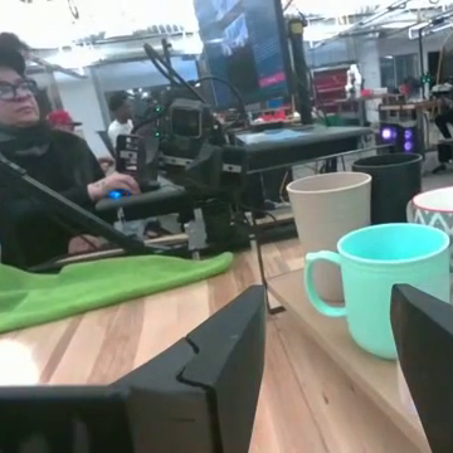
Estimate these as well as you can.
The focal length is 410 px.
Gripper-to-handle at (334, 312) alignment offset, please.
30 mm right / 144 mm down

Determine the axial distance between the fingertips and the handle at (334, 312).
222 mm

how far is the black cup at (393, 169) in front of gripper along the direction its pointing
330 mm

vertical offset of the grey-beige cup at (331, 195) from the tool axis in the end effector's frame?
54 mm down

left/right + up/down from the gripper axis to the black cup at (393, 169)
99 mm right / 38 mm down

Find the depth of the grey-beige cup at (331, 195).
394 mm

